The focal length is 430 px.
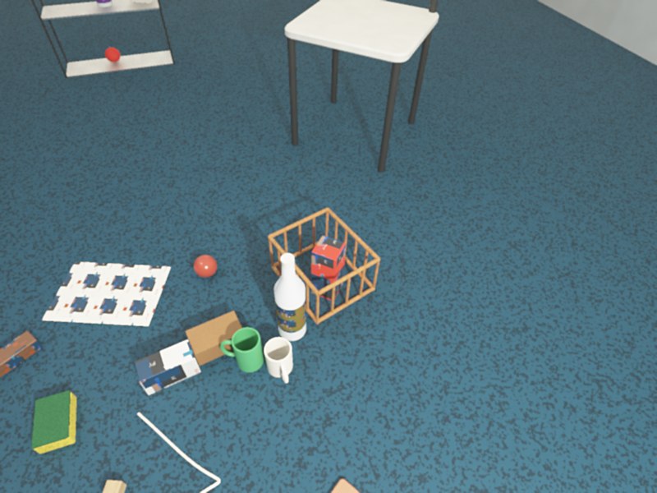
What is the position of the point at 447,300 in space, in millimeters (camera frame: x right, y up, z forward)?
(354, -159, 1272)

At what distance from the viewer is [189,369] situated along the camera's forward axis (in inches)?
42.02

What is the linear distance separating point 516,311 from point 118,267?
3.941 feet

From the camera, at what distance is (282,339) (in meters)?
1.08

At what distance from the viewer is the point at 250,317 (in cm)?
121.4

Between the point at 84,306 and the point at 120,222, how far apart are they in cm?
34.1

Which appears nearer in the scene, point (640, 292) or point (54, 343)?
point (54, 343)

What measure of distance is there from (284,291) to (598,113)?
183.2cm

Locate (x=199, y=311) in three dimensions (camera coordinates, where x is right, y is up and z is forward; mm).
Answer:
(-366, -186, 1222)

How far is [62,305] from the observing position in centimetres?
122.5

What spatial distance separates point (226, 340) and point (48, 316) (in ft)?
1.80

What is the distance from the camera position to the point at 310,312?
1215mm

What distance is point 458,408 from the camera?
41.56 inches

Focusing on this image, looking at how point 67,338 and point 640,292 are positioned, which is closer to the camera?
point 67,338

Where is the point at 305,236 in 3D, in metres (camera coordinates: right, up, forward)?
(-0.075, 0.034, 1.431)

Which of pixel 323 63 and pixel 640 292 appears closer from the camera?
pixel 640 292

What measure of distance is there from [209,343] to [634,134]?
1983 millimetres

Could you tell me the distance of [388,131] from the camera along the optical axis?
1531mm

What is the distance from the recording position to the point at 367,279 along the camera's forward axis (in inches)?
51.16

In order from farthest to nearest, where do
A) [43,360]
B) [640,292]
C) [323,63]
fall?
1. [323,63]
2. [640,292]
3. [43,360]

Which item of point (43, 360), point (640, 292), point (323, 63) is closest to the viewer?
point (43, 360)

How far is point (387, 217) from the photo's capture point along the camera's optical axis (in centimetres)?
150.2

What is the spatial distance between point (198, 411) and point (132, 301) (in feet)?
1.31
